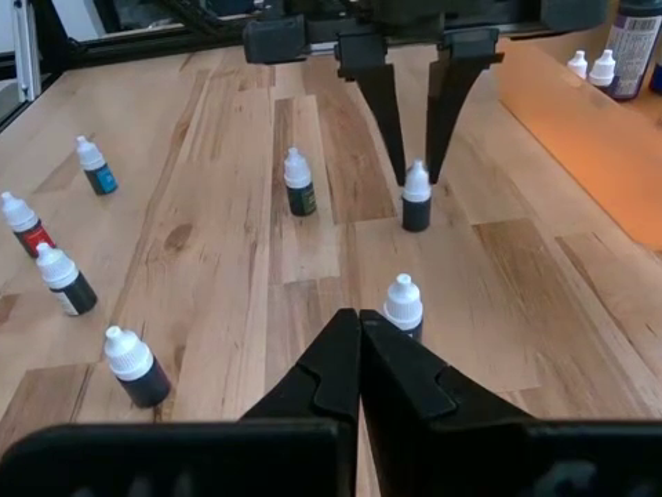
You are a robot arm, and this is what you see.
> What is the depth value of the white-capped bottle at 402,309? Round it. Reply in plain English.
Judging by eye, the white-capped bottle at 402,309 is 8 inches from the camera.
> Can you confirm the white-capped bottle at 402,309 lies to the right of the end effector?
yes
